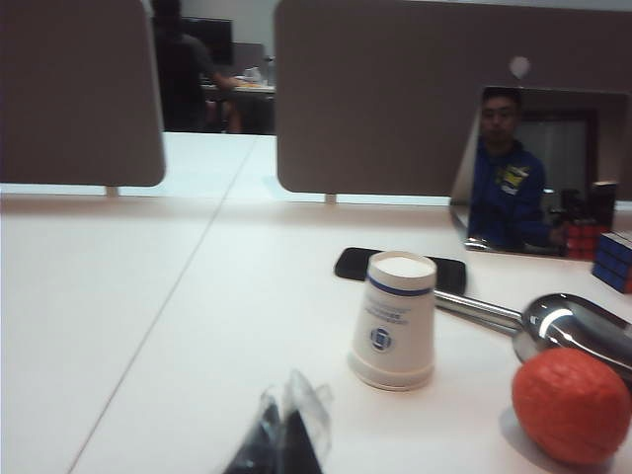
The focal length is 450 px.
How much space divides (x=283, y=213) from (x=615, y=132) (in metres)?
0.504

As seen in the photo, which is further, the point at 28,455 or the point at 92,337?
the point at 92,337

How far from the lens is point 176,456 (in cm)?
29.9

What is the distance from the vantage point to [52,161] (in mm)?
778

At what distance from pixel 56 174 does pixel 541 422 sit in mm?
818

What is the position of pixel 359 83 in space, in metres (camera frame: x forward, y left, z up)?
(0.751, -0.059, 0.259)

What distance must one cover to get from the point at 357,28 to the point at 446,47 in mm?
150

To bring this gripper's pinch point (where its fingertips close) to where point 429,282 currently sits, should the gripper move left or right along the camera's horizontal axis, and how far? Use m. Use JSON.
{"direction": "right", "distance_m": 0.090}

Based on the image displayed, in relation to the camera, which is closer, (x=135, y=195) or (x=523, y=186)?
(x=523, y=186)

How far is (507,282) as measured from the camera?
563 millimetres

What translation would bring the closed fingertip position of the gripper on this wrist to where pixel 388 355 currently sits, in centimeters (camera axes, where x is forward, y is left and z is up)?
(26.3, -6.0, -5.6)

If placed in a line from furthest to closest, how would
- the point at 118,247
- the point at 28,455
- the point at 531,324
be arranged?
1. the point at 118,247
2. the point at 531,324
3. the point at 28,455

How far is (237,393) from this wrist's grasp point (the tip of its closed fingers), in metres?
0.282

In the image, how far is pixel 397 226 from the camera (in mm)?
733

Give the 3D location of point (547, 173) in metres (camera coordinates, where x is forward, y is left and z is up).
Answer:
(0.639, -0.316, 0.092)

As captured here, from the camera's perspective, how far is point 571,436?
0.281 m

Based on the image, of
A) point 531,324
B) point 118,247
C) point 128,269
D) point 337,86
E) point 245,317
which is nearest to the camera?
point 531,324

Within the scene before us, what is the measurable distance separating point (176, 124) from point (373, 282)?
3.138 m

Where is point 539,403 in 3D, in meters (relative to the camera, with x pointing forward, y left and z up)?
(0.294, -0.140, -0.108)

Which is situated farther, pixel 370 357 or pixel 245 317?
pixel 245 317

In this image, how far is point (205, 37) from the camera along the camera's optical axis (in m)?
3.926

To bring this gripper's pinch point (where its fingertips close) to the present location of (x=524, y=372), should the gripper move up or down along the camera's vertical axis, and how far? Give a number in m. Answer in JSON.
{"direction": "down", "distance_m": 0.056}

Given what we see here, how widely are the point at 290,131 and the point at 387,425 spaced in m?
0.557

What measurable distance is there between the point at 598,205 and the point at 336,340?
0.455 metres

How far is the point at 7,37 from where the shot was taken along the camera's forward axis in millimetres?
697

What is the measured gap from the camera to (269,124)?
3.949 metres

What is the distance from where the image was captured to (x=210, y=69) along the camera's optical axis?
321.0cm
